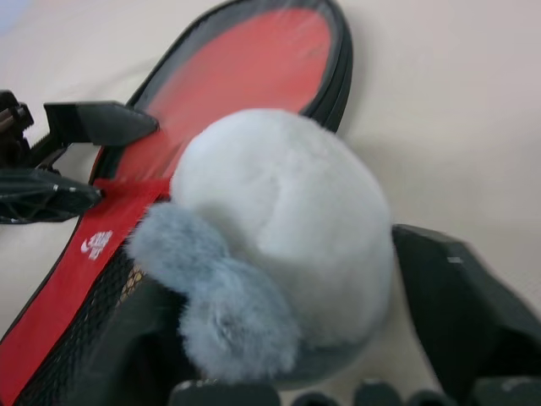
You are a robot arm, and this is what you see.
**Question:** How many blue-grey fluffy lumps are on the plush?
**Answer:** Two lumps

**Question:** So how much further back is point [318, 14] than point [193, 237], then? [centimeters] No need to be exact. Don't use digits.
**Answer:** Twelve centimetres.

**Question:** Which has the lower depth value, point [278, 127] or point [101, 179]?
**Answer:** Point [278, 127].

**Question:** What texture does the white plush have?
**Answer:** It looks soft and fuzzy.

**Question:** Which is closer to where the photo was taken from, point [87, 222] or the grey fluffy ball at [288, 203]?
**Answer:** The grey fluffy ball at [288, 203].

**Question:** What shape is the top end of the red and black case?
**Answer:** Rounded

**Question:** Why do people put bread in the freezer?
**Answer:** Freezing keeps bread from going stale or moldy for longer.

